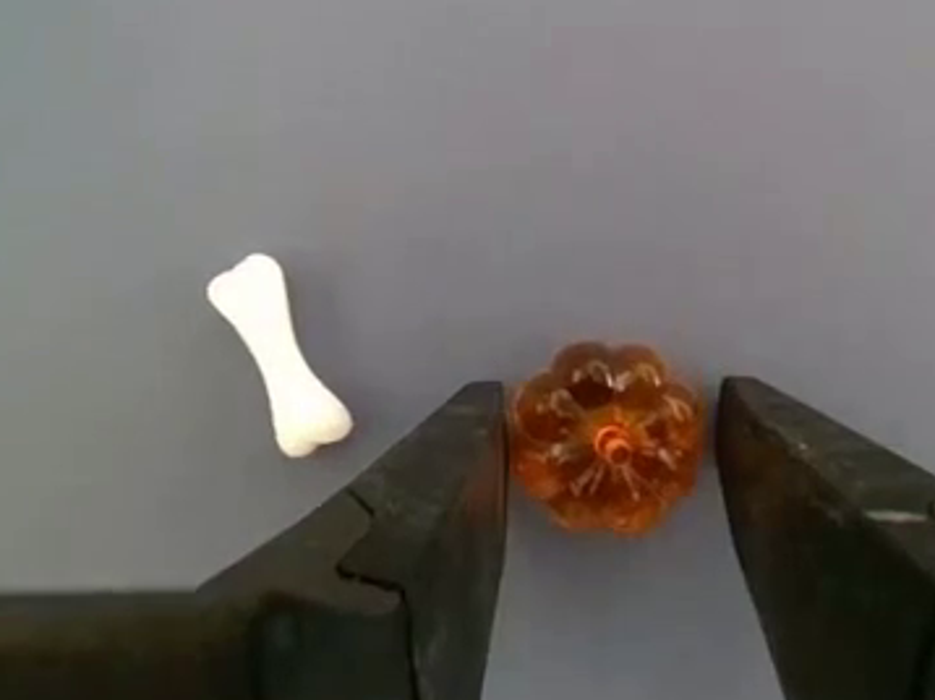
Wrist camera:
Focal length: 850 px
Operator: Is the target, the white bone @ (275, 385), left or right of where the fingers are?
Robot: Left
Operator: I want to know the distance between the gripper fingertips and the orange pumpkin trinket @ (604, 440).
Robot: Approx. 0.4 inches
